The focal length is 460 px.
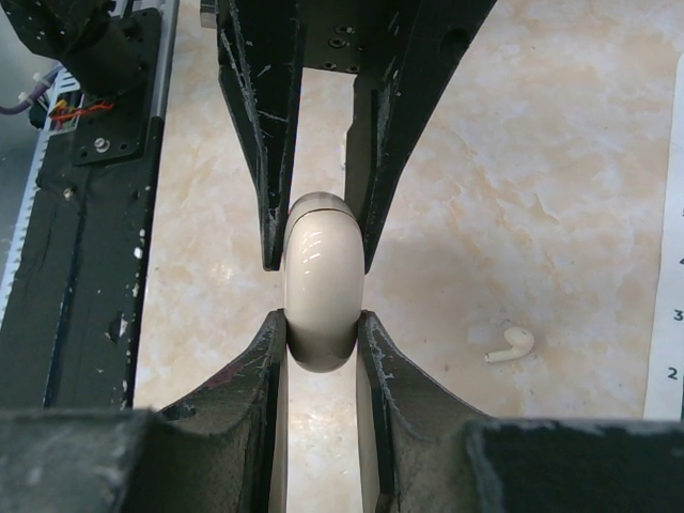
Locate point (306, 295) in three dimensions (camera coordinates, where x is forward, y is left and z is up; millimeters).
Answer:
(126, 10, -11)

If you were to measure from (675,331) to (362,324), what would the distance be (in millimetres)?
249

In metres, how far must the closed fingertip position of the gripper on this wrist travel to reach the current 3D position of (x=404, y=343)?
0.171

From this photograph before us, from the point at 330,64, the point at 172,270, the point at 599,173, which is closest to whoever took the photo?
the point at 330,64

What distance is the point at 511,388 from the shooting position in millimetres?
285

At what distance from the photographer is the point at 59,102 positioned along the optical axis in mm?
470

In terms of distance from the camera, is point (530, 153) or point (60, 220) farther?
point (60, 220)

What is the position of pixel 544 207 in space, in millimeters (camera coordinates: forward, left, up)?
(330, -145, 35)

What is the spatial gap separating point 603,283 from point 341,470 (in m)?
0.207

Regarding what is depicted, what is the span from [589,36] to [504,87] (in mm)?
86

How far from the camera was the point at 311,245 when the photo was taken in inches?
4.90

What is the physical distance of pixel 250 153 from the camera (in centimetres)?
16.3

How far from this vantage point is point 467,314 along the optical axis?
1.014ft

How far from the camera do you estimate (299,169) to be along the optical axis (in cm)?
38.5

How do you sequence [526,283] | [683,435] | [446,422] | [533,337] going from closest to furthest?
1. [683,435]
2. [446,422]
3. [533,337]
4. [526,283]

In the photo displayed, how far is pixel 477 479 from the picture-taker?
39 mm

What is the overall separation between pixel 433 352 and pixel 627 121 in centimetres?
23.0

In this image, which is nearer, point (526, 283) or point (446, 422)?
point (446, 422)

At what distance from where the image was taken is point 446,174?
35.6cm

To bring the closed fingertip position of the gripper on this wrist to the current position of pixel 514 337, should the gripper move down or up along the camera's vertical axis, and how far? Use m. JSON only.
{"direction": "down", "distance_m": 0.029}

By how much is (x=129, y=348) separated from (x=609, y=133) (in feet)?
1.293

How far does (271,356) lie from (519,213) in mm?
274

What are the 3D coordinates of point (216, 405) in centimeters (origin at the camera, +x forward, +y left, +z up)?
(7.7, 2.1, -2.5)

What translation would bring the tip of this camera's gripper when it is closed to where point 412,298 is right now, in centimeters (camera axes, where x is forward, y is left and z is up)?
(17.2, -5.3, -0.8)

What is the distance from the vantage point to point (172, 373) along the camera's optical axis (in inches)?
13.01

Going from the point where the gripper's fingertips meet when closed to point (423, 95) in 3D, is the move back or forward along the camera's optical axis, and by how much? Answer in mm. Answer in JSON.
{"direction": "back", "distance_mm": 21}

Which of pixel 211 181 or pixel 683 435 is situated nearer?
pixel 683 435
